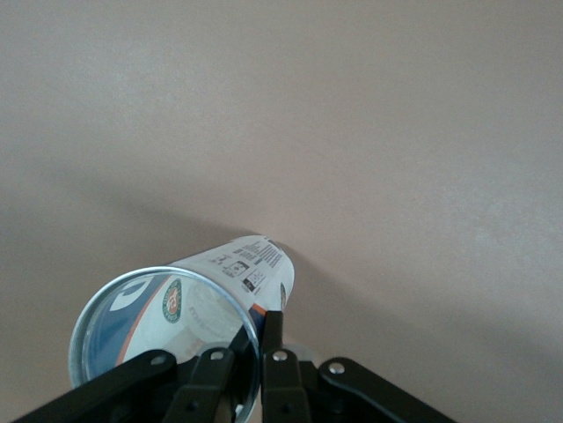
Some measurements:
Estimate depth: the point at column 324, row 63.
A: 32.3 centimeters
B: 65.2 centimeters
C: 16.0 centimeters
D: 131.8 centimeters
A
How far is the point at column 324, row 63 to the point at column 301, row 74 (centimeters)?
2.4 centimeters
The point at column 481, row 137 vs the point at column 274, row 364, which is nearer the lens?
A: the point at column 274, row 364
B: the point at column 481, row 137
A
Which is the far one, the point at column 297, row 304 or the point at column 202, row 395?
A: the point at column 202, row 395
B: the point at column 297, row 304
B
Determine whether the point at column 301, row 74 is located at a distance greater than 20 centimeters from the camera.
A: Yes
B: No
A
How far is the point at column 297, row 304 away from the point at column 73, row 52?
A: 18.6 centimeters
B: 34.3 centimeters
B
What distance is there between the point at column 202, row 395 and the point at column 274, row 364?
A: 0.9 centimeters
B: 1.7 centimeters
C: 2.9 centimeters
C
